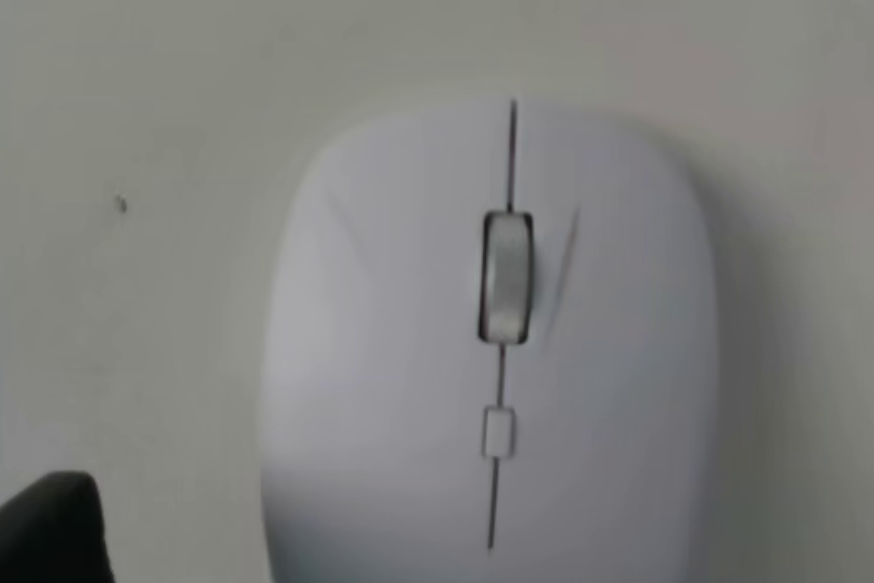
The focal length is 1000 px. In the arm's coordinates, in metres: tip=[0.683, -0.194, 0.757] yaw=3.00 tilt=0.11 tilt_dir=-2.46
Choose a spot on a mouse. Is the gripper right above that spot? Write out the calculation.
Mouse: pixel (492, 380)
Where the gripper would land: (498, 436)
Offset right in the image ≈ -0.001 m
Offset up in the image ≈ 0.007 m
Image right, in the arm's axes = (cos(yaw), sin(yaw)) = (cos(3.00), sin(3.00)) = (-0.990, 0.141)
Image up, in the arm's axes = (-sin(yaw), cos(yaw)) = (-0.141, -0.990)
Move = offset right * image right + offset up * image up = -0.001 * (-0.990, 0.141) + 0.007 * (-0.141, -0.990) = (0.000, -0.007) m
New position = tip + move = (0.683, -0.194) + (0.000, -0.007) = (0.683, -0.201) m
Distance to move = sqrt(0.000^2 + (-0.007)^2) = 0.007 m
Lined up (within 0.02 m)? 0.007 < 0.02, so yes
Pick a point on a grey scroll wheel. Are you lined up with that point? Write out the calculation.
Grey scroll wheel: pixel (507, 276)
Where the gripper would land: (498, 436)
Offset right in the image ≈ 0.001 m
Offset up in the image ≈ 0.019 m
Image right, in the arm's axes = (cos(yaw), sin(yaw)) = (cos(3.00), sin(3.00)) = (-0.990, 0.141)
Image up, in the arm's axes = (-sin(yaw), cos(yaw)) = (-0.141, -0.990)
Move = offset right * image right + offset up * image up = 0.001 * (-0.990, 0.141) + 0.019 * (-0.141, -0.990) = (-0.004, -0.019) m
New position = tip + move = (0.683, -0.194) + (-0.004, -0.019) = (0.679, -0.213) m
Distance to move = sqrt((-0.004)^2 + (-0.019)^2) = 0.019 m
Lined up (within 0.02 m)? 0.019 < 0.02, so yes
